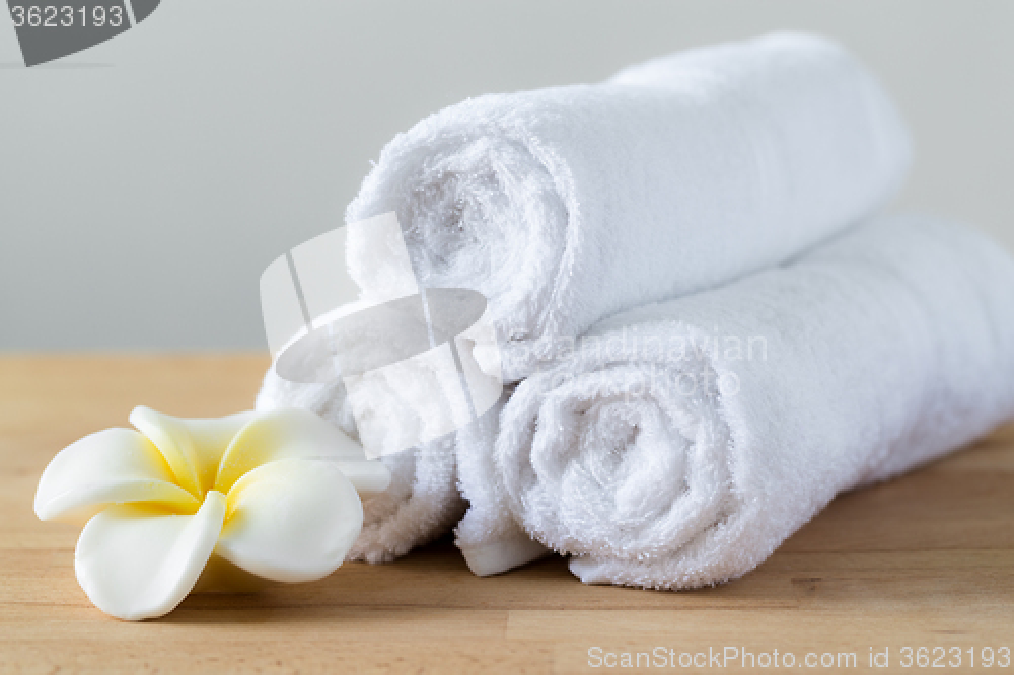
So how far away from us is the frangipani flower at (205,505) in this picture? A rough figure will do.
33 centimeters, roughly.
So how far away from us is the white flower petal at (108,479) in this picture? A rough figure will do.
34 centimeters, roughly.
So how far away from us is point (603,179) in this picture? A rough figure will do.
34 centimeters, roughly.
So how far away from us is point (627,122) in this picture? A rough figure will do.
35 centimeters, roughly.
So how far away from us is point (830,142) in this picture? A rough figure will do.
43 centimeters, roughly.
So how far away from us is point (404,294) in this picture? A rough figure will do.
35 centimeters, roughly.
